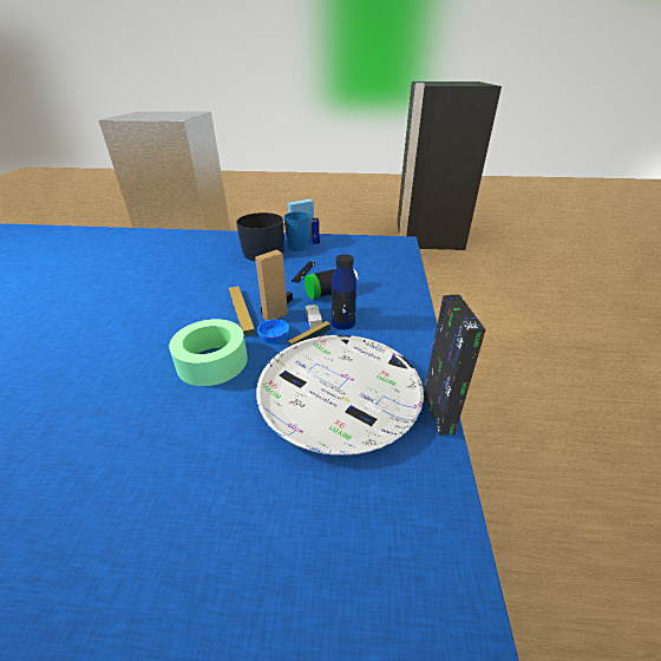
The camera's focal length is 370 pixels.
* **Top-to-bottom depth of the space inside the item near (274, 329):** 1.2 cm
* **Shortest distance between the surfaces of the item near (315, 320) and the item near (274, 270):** 3.7 cm
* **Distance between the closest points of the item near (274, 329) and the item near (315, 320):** 4.1 cm
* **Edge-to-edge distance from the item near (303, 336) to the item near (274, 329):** 1.9 cm
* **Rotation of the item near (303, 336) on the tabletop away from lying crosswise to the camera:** 43°
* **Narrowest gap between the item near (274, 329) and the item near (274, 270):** 1.5 cm
